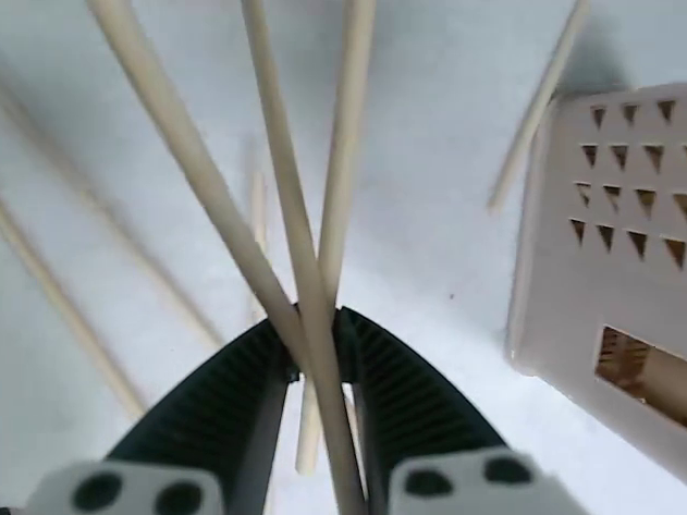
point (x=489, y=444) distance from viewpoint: 84 mm
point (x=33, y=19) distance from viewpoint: 167 mm
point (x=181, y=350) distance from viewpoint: 204 mm
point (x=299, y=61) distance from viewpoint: 190 mm
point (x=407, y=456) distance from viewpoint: 84 mm
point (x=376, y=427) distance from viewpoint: 93 mm
